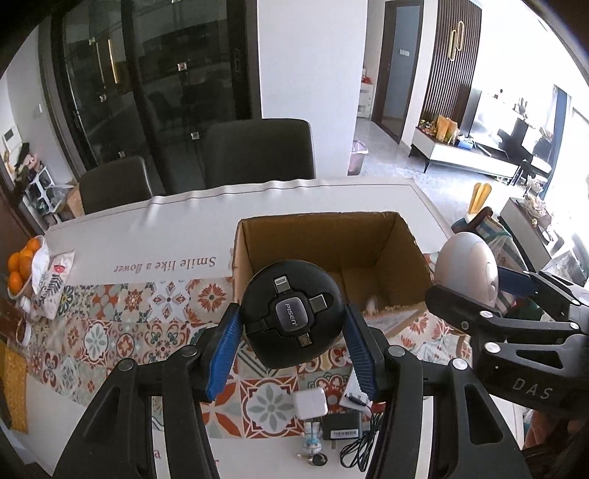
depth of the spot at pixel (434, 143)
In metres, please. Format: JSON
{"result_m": 1.766}
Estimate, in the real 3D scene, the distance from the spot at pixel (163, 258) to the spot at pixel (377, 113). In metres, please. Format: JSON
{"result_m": 3.696}
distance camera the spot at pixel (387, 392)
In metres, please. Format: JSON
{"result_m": 0.061}
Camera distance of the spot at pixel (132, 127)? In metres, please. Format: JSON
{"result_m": 1.122}
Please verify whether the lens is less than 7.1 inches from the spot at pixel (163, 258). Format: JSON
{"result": false}
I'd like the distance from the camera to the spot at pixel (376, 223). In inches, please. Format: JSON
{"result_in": 12.4}
